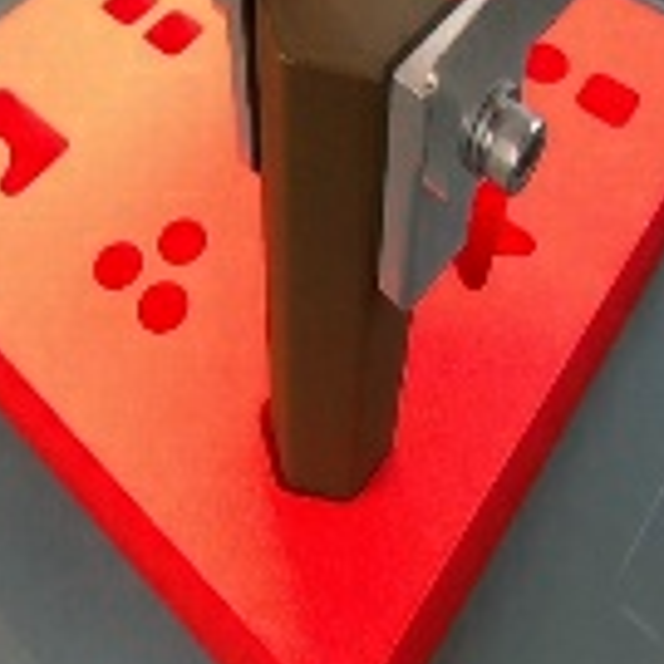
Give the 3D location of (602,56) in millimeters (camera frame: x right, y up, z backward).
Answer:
(97, 74, -278)

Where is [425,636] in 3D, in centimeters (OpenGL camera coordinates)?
(2.4, -5.9, -19.8)

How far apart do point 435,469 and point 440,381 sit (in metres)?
0.02

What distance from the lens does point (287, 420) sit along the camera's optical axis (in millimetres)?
177

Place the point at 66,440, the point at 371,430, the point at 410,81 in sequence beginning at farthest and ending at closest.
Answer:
the point at 66,440 → the point at 371,430 → the point at 410,81

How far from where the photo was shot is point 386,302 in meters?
0.15

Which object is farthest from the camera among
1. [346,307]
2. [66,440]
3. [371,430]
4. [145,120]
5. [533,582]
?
[145,120]

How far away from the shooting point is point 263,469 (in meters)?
0.20

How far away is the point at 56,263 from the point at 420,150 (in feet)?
0.48

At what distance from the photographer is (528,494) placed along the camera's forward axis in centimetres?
24.9

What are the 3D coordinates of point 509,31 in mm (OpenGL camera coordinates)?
(27, 34, -118)

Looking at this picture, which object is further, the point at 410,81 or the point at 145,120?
the point at 145,120

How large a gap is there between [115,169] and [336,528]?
0.12 meters

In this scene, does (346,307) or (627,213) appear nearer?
(346,307)

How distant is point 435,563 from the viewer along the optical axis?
0.18m

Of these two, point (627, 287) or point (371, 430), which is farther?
point (627, 287)

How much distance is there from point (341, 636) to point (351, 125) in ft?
0.30

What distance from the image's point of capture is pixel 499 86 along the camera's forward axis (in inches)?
4.74

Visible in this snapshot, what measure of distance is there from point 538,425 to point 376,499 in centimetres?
5.3

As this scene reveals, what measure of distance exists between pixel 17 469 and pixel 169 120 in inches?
4.02

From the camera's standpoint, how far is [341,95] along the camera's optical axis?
12.1cm

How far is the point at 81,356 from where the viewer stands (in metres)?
0.21

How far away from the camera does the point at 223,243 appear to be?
9.21 inches
